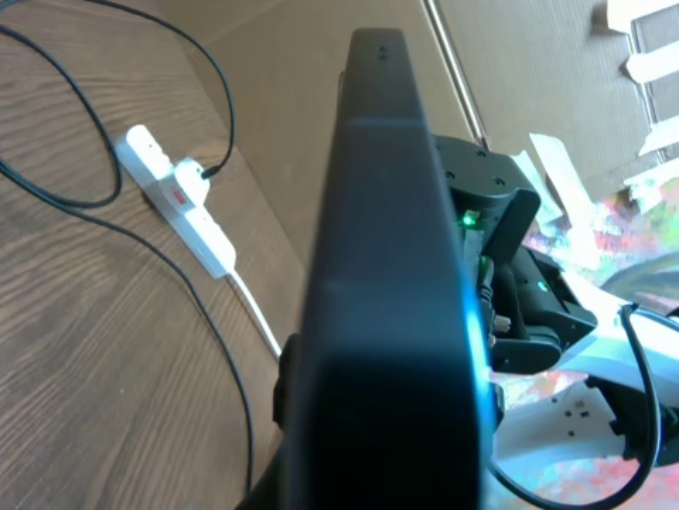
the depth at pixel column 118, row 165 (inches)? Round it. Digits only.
20
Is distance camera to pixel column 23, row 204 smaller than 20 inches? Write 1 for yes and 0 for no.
1
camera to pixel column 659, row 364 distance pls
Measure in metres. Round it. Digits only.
0.35
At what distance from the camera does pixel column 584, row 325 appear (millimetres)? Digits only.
282
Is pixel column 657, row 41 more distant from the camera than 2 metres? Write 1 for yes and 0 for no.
0
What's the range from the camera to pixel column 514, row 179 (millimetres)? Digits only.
230
